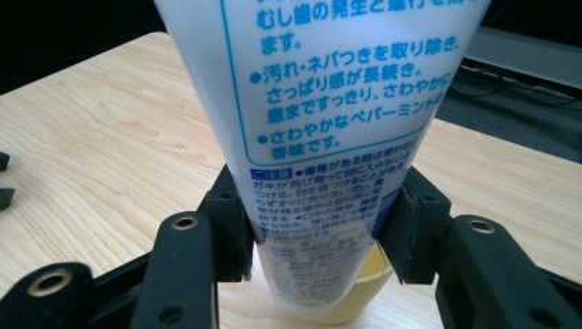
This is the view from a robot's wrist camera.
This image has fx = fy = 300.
**Checking: how far is the tube near 323,103 from my camera right now? Use cm.**
5.0 centimeters

**What's the depth to the mug near 364,288? Use cm.**
16.6 centimeters

**Who's farther from the camera here, the point at 579,233 or the point at 236,255?**
the point at 579,233

